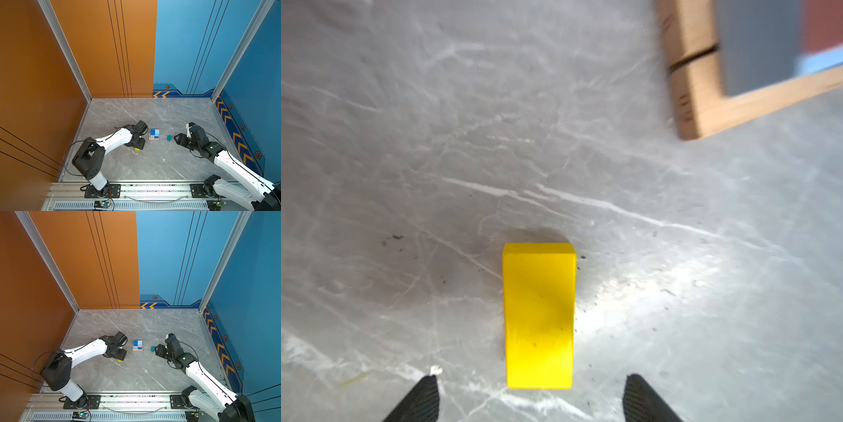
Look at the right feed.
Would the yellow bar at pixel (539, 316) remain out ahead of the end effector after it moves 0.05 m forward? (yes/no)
No
